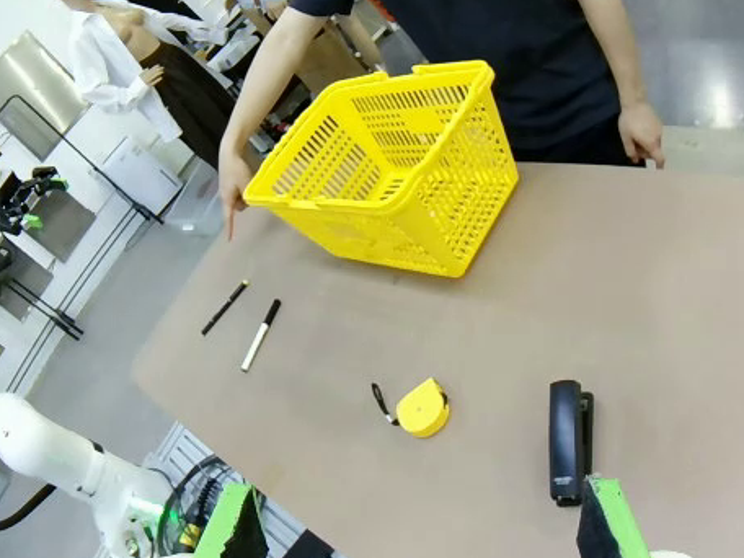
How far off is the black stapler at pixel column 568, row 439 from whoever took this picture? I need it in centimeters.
The camera is 52.6cm from the black stapler at pixel column 568, row 439.
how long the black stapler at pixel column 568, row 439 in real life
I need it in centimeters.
Around 11.8cm, longest side.
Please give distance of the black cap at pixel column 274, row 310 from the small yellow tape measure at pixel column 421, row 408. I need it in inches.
roughly 16.0in
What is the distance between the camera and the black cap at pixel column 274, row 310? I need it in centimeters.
Roughly 97.7cm from the viewpoint.
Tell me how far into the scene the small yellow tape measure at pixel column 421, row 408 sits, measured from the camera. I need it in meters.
I'd say 0.671m.
